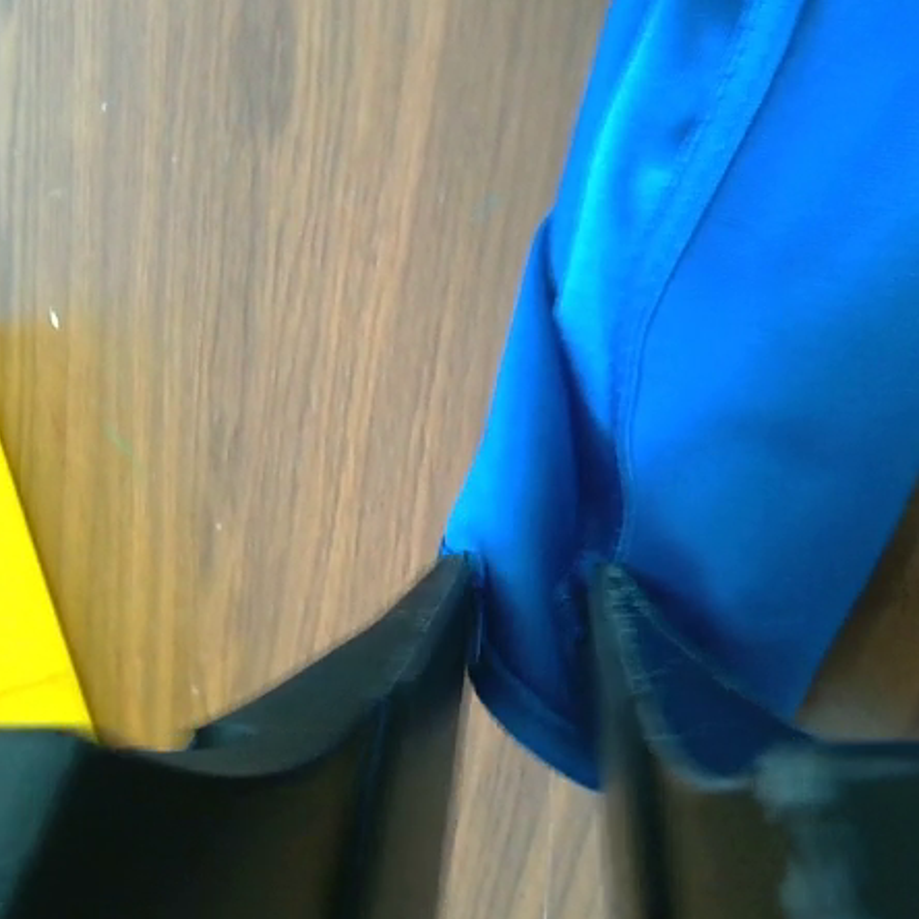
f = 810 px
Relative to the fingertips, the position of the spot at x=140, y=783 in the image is lower.
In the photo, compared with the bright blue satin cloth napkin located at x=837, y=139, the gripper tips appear lower.
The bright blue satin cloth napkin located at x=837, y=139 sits 8.9 cm from the gripper's fingertips.
